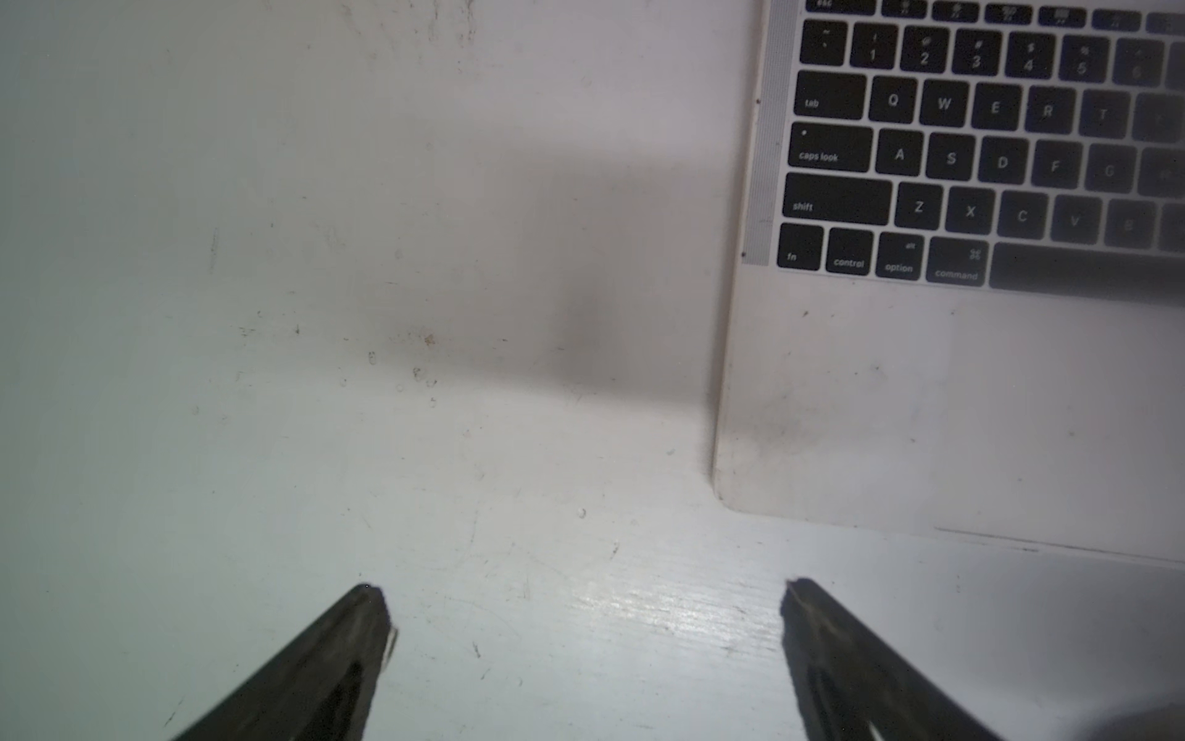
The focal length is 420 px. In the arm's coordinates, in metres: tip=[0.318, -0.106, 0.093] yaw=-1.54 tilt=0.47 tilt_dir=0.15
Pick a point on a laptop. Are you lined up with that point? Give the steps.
Laptop: at (956, 353)
Where the gripper would land: (598, 490)
Gap right in the image ≈ 0.140 m
Gap up in the image ≈ 0.055 m
Image right, in the arm's axes = (cos(yaw), sin(yaw)) = (cos(-1.54), sin(-1.54)) = (0.031, -1.000)
Image up, in the arm's axes = (-sin(yaw), cos(yaw)) = (1.000, 0.031)
Move = gap right × image right + gap up × image up = 0.140 × (0.031, -1.000) + 0.055 × (1.000, 0.031) = (0.059, -0.138) m
Target = tip + move = (0.318, -0.106) + (0.059, -0.138) = (0.377, -0.244) m
Length of the move = √(0.059² + (-0.138)²) = 0.150 m
Lined up (within 0.02 m)? 0.150 ≥ 0.02, so no
